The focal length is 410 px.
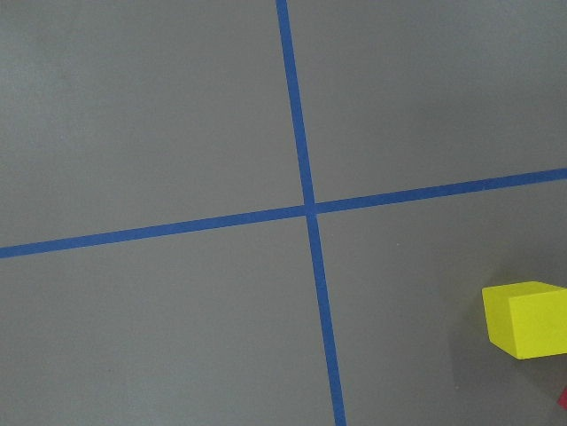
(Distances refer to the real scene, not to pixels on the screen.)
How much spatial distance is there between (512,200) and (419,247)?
9.5cm

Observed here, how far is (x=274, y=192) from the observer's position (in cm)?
38.2

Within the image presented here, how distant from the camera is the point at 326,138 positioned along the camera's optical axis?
1.251 ft

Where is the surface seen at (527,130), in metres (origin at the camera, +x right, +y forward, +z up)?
(0.223, 0.376, 0.078)

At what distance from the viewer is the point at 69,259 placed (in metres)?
0.387

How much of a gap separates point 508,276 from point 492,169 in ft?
0.322

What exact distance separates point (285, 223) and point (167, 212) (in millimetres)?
111

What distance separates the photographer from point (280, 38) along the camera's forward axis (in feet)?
1.260

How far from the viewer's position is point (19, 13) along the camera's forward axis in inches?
15.47

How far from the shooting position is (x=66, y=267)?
387 mm

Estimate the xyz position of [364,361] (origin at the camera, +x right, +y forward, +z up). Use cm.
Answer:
(7.4, 37.7, -13.4)

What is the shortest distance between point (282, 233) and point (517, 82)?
0.257 metres

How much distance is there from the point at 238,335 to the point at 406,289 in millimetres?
160

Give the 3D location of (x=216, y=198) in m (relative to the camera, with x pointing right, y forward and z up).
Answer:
(-0.062, 0.384, 0.015)

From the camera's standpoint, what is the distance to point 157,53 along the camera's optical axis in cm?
38.8

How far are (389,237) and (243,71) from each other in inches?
8.09

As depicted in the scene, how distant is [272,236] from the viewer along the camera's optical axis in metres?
0.382

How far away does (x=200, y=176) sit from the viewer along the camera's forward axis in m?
0.384
